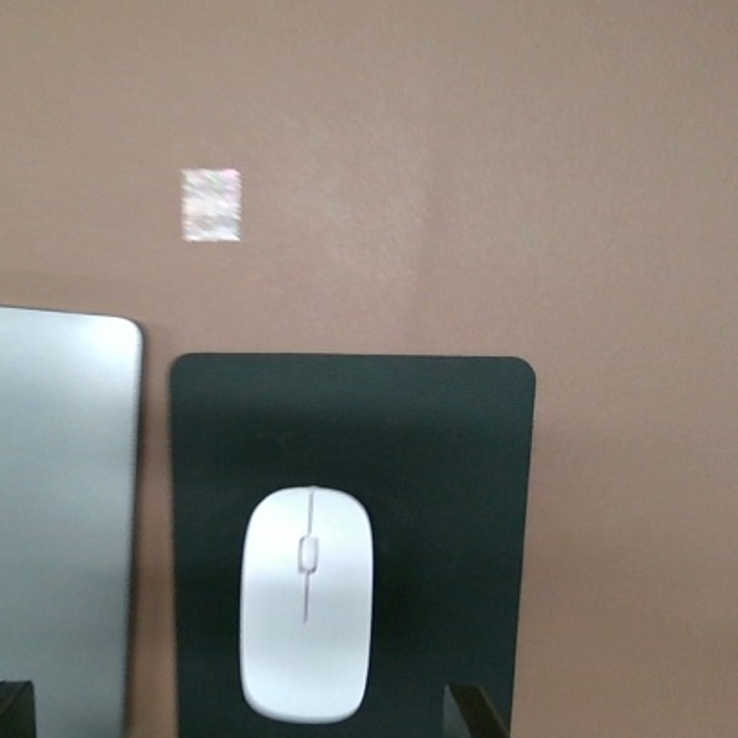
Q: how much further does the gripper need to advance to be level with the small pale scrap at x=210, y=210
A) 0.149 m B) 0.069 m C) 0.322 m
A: A)
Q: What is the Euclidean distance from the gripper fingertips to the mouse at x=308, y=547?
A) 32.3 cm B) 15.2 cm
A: B)
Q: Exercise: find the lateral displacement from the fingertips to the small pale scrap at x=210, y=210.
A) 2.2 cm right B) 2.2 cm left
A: B)
